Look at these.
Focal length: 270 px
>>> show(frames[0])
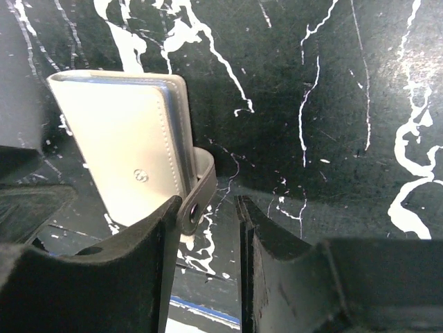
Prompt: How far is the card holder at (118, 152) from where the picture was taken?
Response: Roughly 15.0 centimetres from the viewpoint.

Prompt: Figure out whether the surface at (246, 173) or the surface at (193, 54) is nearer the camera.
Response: The closer one is the surface at (193, 54).

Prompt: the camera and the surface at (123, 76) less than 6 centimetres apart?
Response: no

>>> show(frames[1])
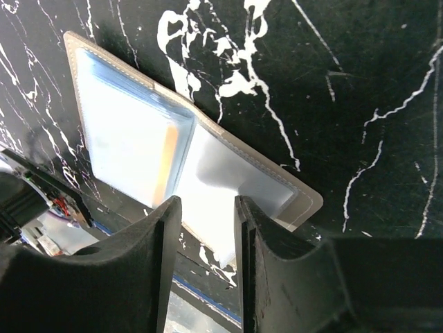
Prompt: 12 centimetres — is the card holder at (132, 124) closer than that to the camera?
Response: no

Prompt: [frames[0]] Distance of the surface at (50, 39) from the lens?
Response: 14.8 centimetres or so.

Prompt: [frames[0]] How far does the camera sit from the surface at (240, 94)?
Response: Around 12.9 centimetres.

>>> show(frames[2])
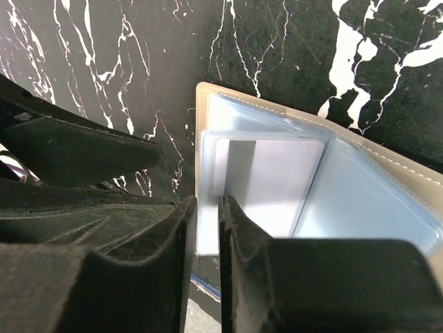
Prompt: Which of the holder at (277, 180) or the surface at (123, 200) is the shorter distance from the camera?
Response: It looks like the surface at (123, 200) is nearer.

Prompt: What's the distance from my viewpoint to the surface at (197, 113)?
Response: Roughly 18.4 centimetres from the viewpoint.

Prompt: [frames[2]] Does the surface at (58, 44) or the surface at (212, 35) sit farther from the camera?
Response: I'd go with the surface at (58, 44).

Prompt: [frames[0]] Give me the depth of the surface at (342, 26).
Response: It's roughly 9.9 centimetres from the lens.

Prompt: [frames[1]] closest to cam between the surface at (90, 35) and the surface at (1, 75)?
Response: It looks like the surface at (90, 35) is nearer.

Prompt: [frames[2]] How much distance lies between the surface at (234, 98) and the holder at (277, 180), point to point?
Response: About 5.5 centimetres, straight-line.

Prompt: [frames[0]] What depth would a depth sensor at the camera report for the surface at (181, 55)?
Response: About 12.7 centimetres.

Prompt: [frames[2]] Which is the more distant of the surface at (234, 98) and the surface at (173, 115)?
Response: Farther: the surface at (173, 115)

